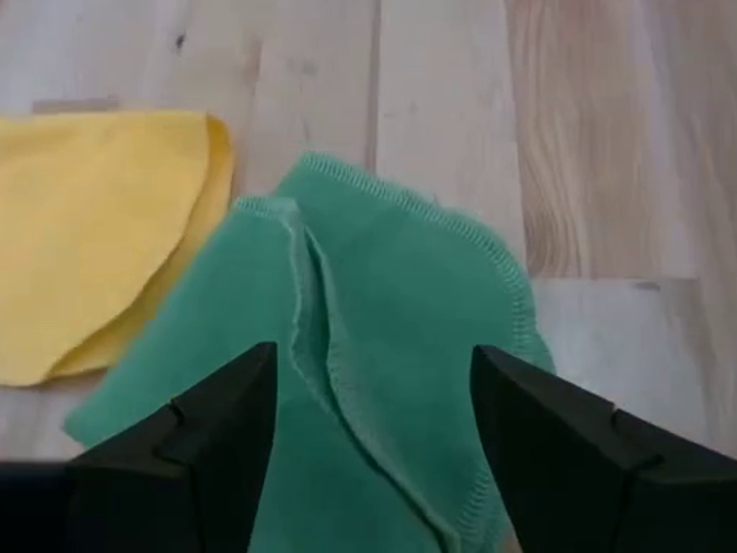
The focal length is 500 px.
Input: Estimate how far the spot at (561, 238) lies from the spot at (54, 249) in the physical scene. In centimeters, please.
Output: 14.8 centimeters
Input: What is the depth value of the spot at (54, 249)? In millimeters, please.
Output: 142 millimeters
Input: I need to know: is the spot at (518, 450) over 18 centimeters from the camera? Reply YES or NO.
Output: NO
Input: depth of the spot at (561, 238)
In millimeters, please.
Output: 146 millimeters
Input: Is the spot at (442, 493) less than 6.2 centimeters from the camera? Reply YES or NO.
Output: NO
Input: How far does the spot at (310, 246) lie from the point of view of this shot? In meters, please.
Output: 0.137 meters
